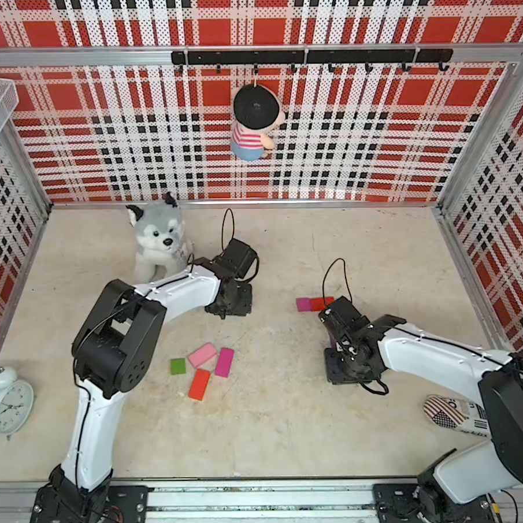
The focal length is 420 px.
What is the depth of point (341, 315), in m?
0.740
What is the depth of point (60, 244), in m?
1.152
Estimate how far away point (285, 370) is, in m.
0.924
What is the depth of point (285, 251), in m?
1.134
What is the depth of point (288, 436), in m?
0.832
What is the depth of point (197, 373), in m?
0.902
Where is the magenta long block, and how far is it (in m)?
(225, 361), 0.934 m
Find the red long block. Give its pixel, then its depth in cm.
(201, 379), 90.1 cm
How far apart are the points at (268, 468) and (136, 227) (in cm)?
55.8
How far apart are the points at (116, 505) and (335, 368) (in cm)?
46.6
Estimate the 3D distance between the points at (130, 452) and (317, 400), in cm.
38.8
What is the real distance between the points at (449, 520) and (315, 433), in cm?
25.2
